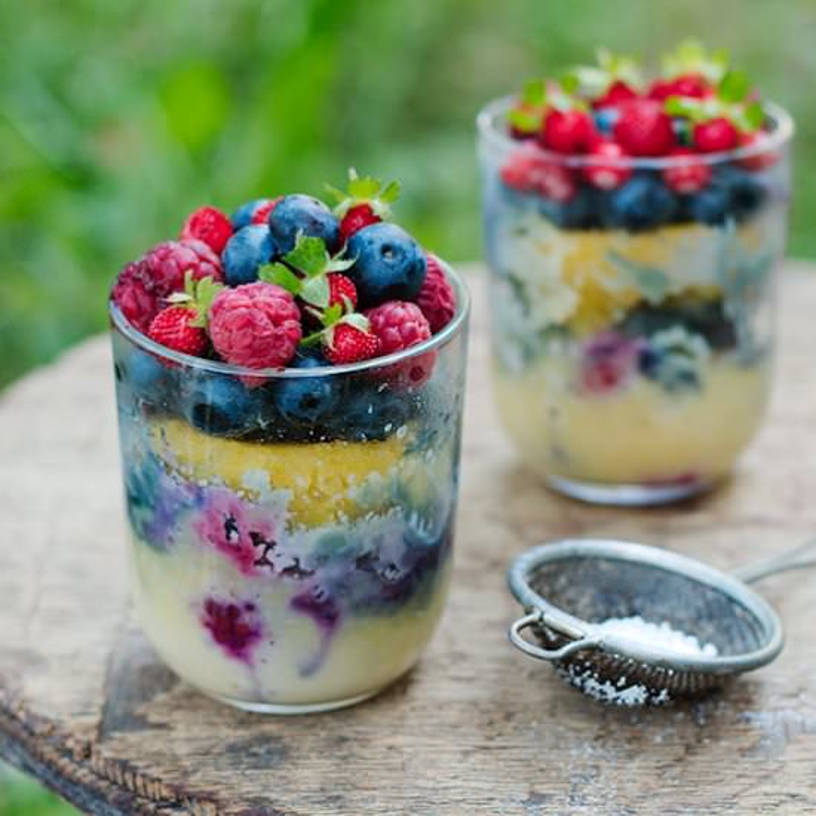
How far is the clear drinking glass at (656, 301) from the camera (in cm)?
65.9
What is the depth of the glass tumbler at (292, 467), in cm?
56.5
